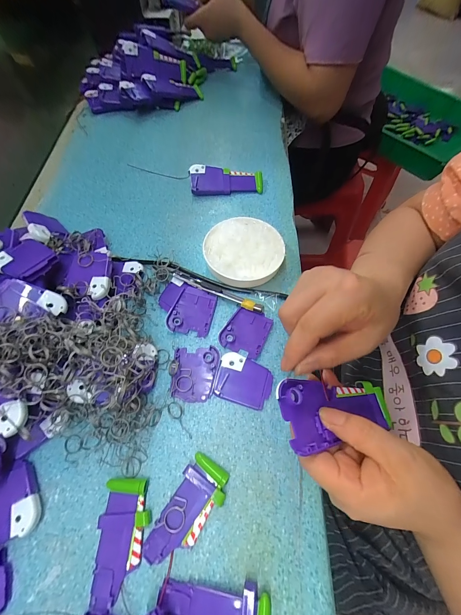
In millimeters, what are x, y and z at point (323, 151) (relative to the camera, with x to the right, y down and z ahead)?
(240, -401, 656)

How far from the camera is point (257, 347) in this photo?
305mm

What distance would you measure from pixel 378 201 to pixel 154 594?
145.2 cm

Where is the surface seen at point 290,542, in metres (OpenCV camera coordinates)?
(0.053, 0.210, 0.228)

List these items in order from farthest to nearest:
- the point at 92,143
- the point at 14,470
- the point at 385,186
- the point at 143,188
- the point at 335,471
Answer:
the point at 385,186 > the point at 92,143 > the point at 143,188 > the point at 14,470 > the point at 335,471

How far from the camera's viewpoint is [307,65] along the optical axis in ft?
1.474

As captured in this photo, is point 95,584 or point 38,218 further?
point 38,218

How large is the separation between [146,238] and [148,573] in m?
0.375

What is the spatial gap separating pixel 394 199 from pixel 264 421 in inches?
60.71

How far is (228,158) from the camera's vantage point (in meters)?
0.472

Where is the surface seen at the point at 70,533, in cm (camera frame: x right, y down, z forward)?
(-14.6, 20.6, 23.3)

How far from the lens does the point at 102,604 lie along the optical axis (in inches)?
8.17

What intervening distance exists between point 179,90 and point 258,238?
430 mm

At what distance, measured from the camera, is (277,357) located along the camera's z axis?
302mm

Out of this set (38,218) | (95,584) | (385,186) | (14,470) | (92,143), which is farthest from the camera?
(385,186)

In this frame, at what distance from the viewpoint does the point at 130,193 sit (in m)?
0.425

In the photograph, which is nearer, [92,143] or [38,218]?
[38,218]

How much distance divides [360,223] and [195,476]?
4.403 ft

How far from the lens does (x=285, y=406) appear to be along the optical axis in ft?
0.631

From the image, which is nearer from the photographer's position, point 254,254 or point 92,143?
point 254,254

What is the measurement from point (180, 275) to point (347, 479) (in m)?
0.273

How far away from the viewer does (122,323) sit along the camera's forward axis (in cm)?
28.4

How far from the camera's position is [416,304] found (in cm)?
25.1
